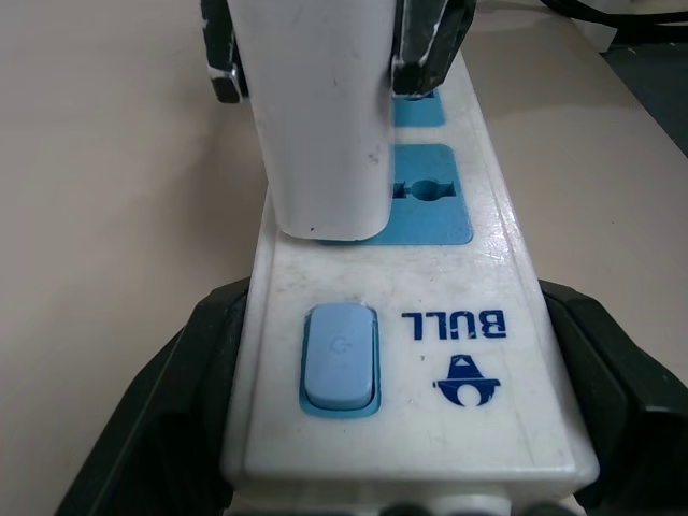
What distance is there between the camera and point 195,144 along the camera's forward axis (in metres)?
0.152

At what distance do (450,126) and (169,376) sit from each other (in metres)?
0.090

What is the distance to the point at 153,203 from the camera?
13.4 cm

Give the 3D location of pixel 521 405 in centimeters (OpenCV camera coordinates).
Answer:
(2.8, 2.3, 6.6)

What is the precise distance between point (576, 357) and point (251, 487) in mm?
57

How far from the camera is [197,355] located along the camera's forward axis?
0.067 metres

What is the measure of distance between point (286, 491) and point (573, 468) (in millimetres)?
43

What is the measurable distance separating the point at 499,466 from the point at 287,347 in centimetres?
3.8

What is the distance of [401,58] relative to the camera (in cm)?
6.1

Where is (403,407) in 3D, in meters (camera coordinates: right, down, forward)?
(0.009, 0.023, 0.067)

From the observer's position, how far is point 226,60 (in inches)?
2.55

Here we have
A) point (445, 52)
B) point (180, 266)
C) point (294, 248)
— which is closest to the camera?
point (445, 52)

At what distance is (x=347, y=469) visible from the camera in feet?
0.203

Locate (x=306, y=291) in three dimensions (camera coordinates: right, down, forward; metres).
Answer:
(-0.007, 0.006, 0.079)

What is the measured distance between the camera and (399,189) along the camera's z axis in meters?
0.098

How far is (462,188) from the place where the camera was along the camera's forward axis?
98mm

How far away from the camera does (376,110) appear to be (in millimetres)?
66

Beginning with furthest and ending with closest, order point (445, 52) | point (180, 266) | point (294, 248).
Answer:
point (180, 266)
point (294, 248)
point (445, 52)

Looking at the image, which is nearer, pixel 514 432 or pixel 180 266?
pixel 514 432

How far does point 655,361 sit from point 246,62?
0.248 feet

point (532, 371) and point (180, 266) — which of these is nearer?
point (532, 371)

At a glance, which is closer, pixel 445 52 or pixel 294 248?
pixel 445 52
